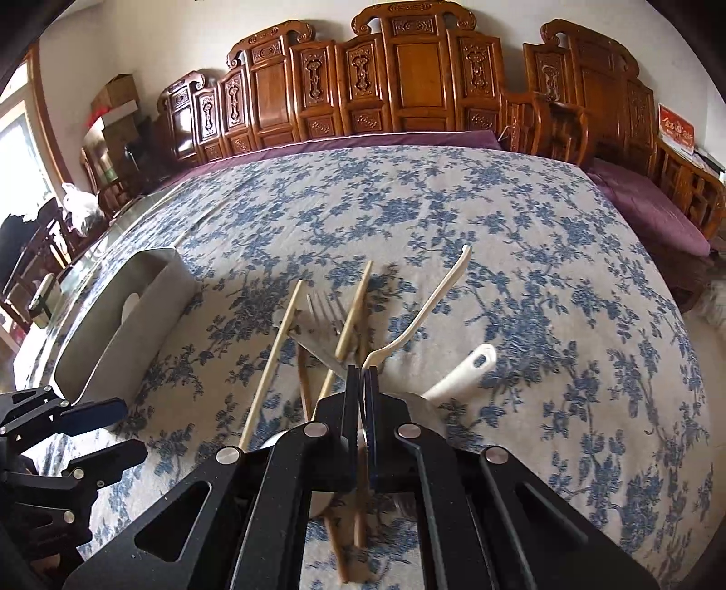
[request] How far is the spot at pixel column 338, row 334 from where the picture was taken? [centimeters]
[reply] 21.2 centimeters
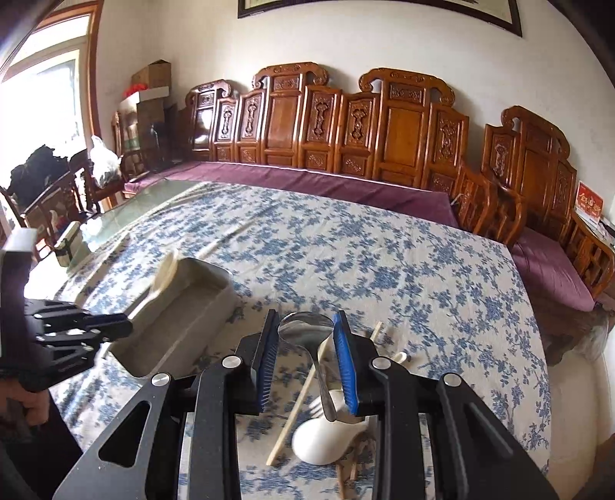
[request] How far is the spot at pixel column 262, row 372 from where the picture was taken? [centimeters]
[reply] 8.1 centimeters
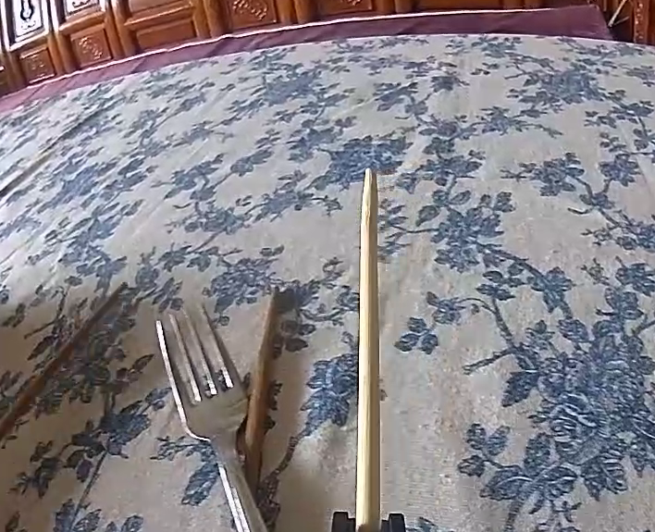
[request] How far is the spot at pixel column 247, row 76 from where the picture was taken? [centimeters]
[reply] 53.7 centimeters
